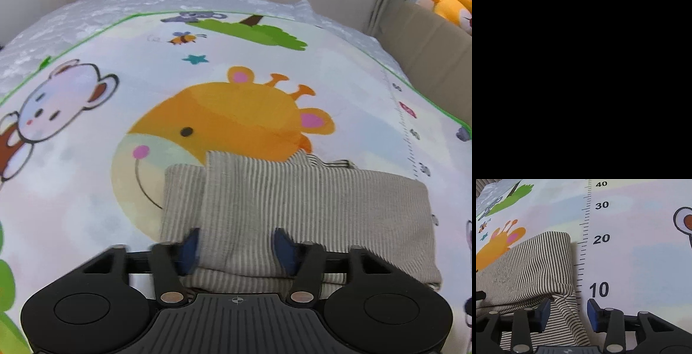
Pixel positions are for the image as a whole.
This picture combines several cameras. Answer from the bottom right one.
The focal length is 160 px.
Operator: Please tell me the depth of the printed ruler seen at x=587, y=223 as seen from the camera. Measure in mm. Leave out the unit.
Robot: 314
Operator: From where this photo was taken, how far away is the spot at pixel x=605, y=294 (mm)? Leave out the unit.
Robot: 221
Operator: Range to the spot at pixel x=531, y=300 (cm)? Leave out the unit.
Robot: 21.1
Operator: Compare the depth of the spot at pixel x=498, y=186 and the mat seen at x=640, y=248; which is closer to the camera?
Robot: mat seen at x=640, y=248
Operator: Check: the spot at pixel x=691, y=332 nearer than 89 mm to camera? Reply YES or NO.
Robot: NO
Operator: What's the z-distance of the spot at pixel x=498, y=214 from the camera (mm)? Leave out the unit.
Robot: 538
